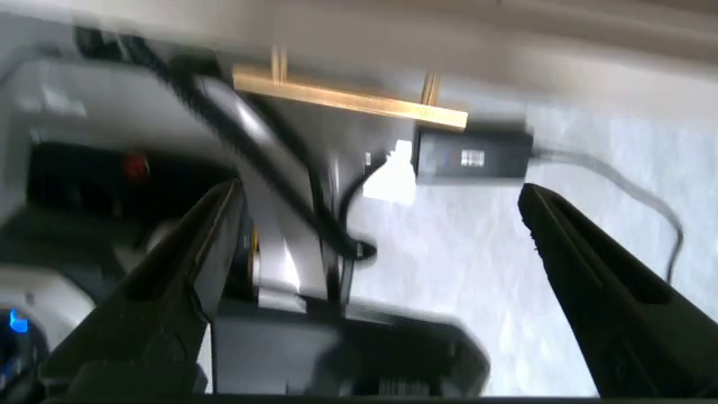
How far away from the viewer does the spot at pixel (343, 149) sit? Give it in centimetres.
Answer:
70.0 cm.
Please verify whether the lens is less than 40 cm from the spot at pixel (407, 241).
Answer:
No.
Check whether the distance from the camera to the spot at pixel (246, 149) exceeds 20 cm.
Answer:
Yes.
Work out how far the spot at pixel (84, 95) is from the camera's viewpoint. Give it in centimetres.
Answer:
43.7 cm.
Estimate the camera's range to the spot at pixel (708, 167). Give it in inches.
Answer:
27.5 in.
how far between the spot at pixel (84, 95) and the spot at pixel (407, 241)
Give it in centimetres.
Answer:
60.7 cm.
